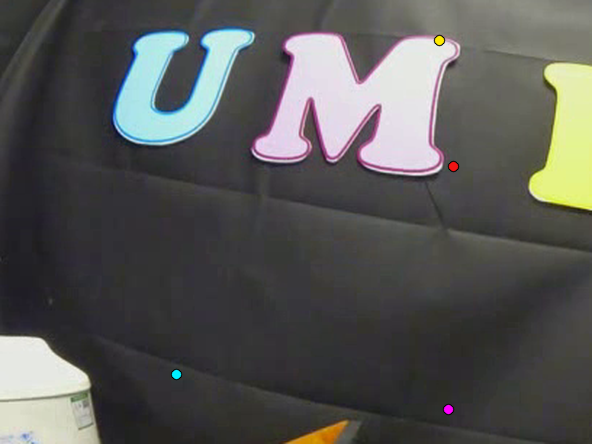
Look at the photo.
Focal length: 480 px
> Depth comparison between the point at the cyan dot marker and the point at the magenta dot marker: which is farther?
The point at the cyan dot marker is more distant.
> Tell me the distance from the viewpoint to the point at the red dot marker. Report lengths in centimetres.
I'd say 76.9 cm.
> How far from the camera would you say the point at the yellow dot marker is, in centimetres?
The depth is 85.8 cm.
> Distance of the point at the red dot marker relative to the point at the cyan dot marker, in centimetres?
Straight line: 67.7 cm.
